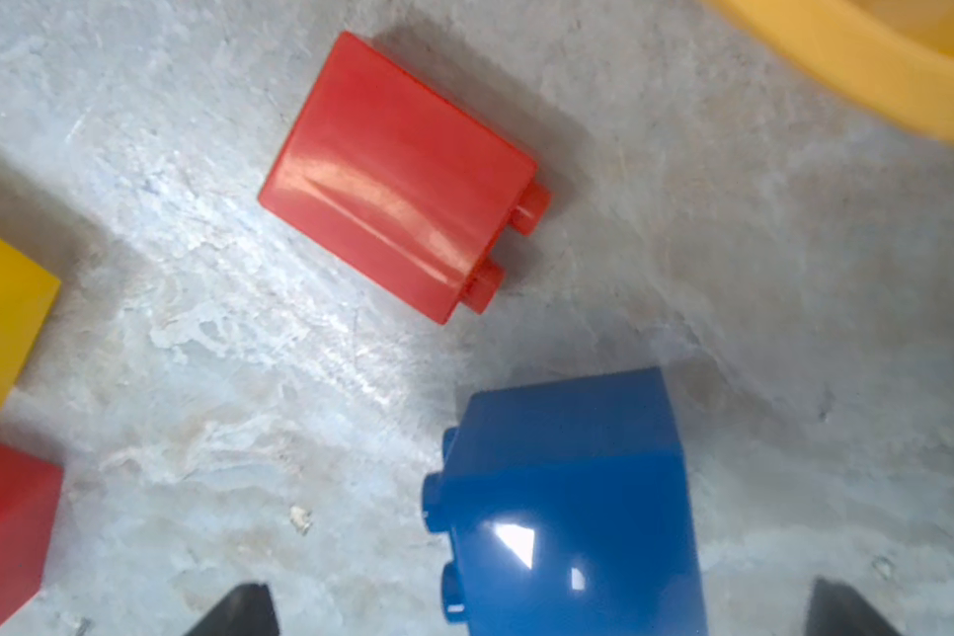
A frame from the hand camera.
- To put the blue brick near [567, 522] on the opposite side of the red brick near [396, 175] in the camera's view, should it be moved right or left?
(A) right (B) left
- (B)
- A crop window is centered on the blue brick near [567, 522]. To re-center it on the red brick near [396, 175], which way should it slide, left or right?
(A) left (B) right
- (A)
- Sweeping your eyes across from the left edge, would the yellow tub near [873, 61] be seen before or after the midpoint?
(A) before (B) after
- (B)
